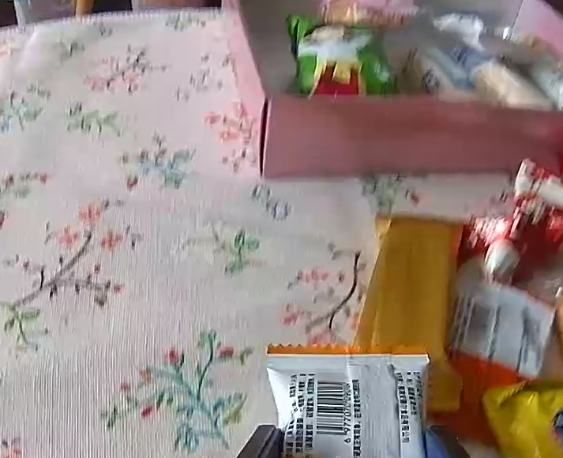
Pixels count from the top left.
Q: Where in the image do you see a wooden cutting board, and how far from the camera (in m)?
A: No wooden cutting board visible.
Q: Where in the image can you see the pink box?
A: <451, 144>
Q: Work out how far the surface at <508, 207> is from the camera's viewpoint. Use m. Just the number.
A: 0.288
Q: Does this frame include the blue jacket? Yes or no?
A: No.
